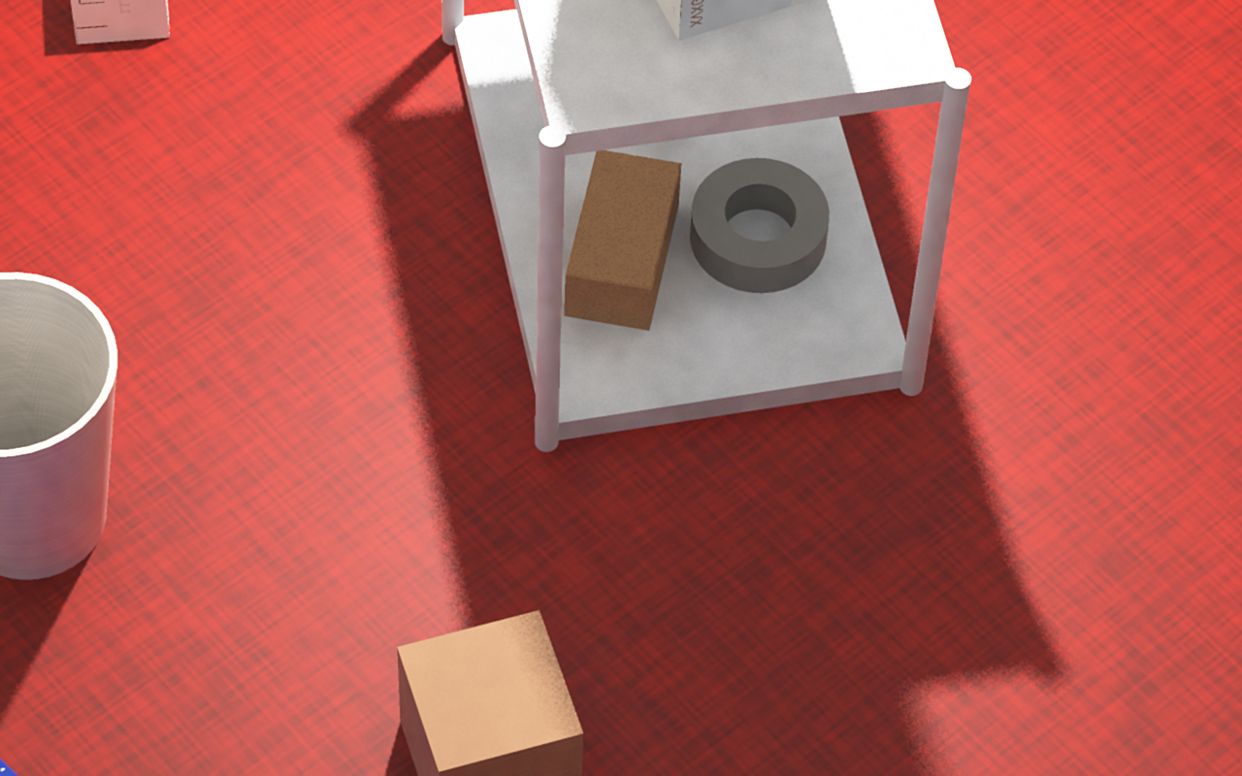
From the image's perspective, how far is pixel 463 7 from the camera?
6.021 feet

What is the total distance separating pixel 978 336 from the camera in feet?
5.79

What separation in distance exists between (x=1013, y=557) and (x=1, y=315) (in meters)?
0.44

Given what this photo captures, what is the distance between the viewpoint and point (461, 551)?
5.554 feet

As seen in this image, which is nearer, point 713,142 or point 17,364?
point 17,364

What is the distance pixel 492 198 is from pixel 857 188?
6.51 inches

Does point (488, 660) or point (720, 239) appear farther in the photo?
point (720, 239)

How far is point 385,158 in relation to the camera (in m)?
1.81

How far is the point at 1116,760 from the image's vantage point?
1.64 meters

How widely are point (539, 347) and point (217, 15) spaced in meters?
0.30

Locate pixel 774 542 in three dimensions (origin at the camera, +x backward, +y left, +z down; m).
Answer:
(-1.700, -0.066, 0.067)

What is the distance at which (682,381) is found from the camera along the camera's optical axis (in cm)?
173.0

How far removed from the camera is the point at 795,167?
1775 millimetres

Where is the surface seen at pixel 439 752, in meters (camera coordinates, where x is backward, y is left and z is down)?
(-1.568, 0.072, 0.144)

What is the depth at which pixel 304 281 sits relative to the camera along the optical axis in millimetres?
1772

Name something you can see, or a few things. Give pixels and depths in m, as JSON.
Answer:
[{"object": "block", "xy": [489, 703], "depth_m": 1.582}]

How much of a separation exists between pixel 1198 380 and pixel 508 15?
36.4cm
